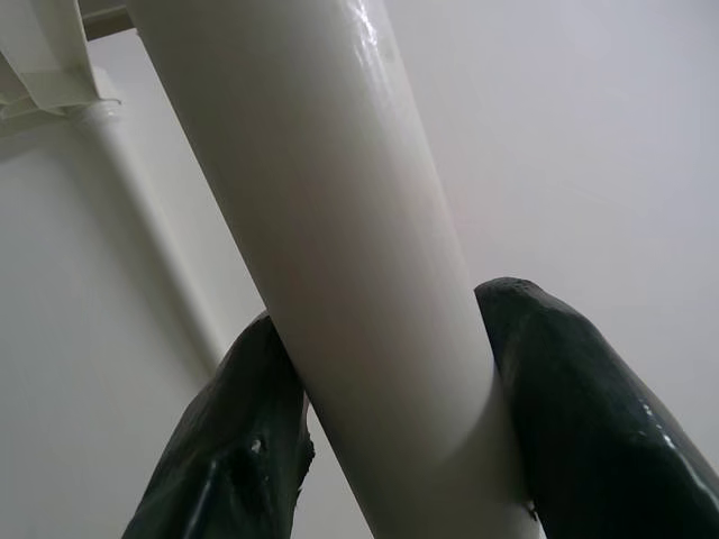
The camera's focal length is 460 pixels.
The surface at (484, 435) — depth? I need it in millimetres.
68
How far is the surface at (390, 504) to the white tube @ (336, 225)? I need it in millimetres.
47
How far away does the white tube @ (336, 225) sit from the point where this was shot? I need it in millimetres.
59
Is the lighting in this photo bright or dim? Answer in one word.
Dim
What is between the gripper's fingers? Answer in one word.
Tube
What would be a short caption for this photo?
White tube between two dark gripper fingers
